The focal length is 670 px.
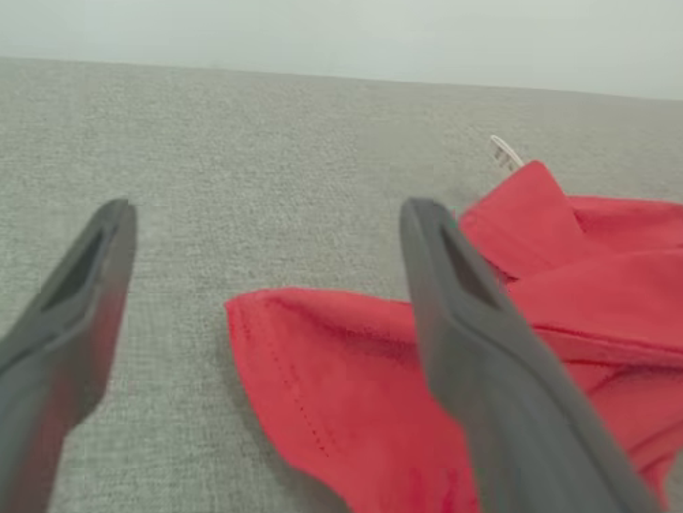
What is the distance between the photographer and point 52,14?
0.50m

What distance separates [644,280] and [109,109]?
0.817 feet

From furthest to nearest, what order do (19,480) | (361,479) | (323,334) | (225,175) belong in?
(225,175) > (323,334) > (361,479) > (19,480)

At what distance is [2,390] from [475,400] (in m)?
0.05

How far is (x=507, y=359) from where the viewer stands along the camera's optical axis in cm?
7.8

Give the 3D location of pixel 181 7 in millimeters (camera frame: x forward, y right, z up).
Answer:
(527, -132, 210)

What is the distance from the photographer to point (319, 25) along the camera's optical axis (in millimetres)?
574

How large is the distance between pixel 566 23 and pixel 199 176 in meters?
0.50

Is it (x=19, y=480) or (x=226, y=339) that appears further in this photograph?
(x=226, y=339)

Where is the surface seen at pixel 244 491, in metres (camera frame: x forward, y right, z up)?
(0.179, -0.026, -0.063)

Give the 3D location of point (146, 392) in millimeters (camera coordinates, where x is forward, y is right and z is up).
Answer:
(192, -57, -40)

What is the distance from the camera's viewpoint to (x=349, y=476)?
0.17 m

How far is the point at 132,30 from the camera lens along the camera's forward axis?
1.721 feet

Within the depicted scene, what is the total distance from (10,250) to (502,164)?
0.813 ft

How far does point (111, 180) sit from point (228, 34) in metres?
0.33

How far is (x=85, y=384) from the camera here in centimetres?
8.4

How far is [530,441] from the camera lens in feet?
0.23

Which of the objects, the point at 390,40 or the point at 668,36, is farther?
the point at 668,36

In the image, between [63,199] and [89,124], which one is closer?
[63,199]

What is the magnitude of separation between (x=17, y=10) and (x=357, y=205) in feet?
1.22

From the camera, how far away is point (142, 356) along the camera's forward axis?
0.20m

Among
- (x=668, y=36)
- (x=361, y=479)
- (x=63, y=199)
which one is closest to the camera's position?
(x=361, y=479)

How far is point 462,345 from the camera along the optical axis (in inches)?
3.25
